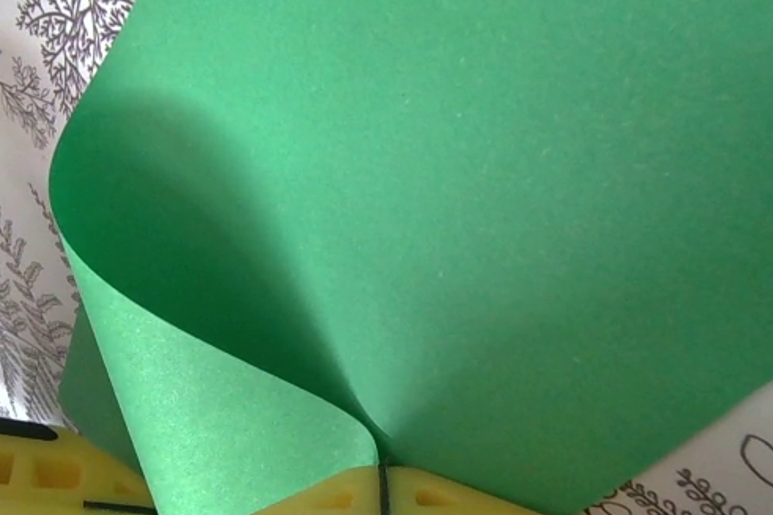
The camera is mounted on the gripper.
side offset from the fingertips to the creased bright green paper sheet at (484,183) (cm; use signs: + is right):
+1.0
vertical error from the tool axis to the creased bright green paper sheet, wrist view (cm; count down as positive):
-5.1
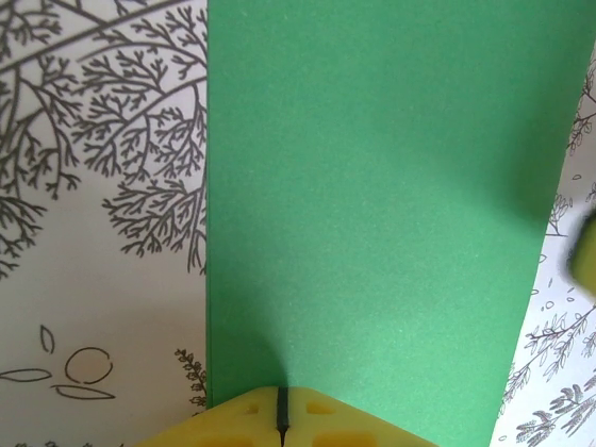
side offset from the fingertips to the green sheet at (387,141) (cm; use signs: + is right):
+2.2
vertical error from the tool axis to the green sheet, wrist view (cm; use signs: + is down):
-5.6
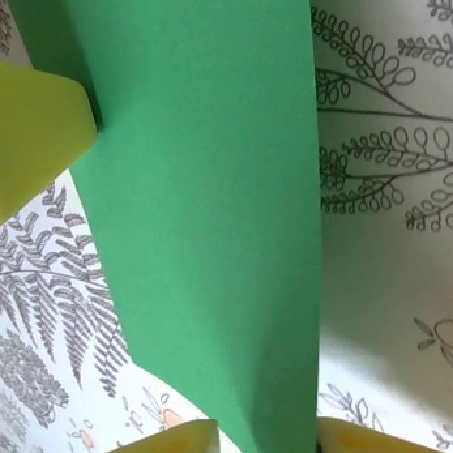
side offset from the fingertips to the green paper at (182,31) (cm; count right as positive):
-1.4
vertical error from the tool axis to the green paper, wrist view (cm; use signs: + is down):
-6.8
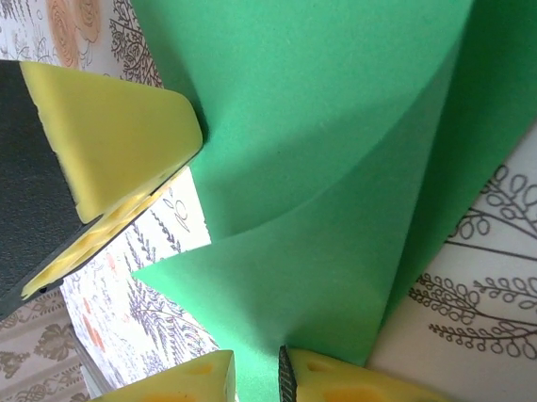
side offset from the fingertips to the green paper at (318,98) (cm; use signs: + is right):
+1.1
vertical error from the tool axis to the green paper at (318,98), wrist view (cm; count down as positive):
-6.4
